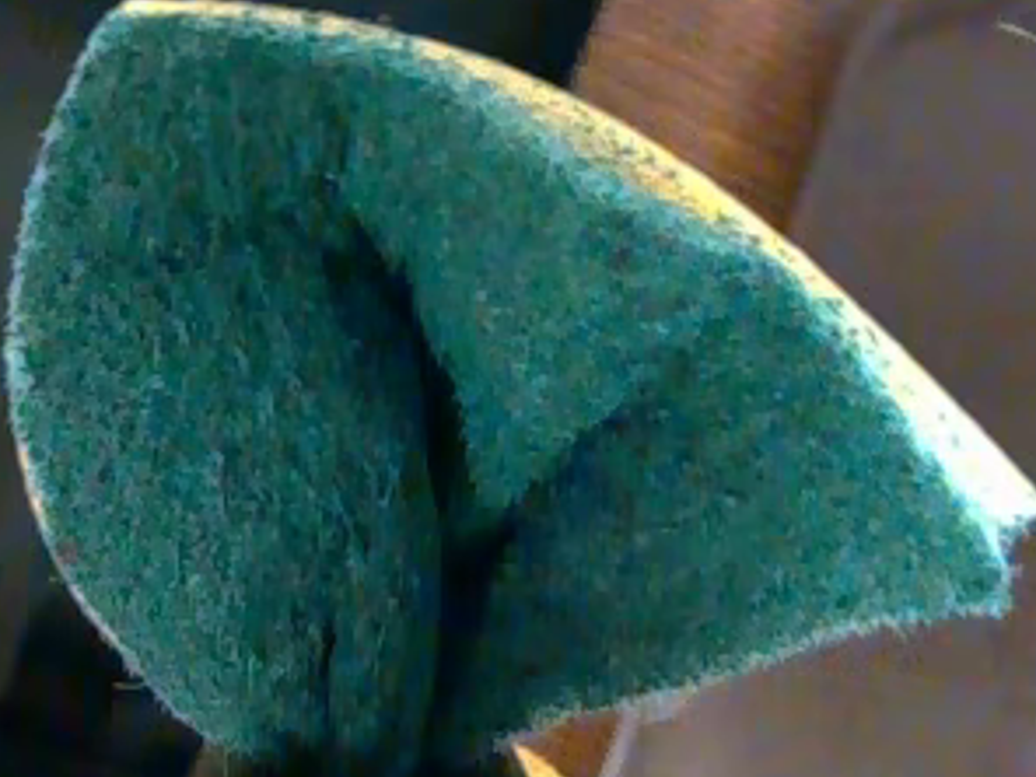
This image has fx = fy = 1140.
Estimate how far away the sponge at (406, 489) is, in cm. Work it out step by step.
Real span ≈ 4.9 cm
Edge pixels: (205, 732), (677, 165)
Apparent span = √((677 − 205)² + (732 − 165)²) = 738 px
Depth = focal length × real span / apparent span = 1140 × 4.9 / 738 = 7.6 cm
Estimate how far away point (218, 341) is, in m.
0.078
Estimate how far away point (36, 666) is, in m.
0.226
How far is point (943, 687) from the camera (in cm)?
25.8
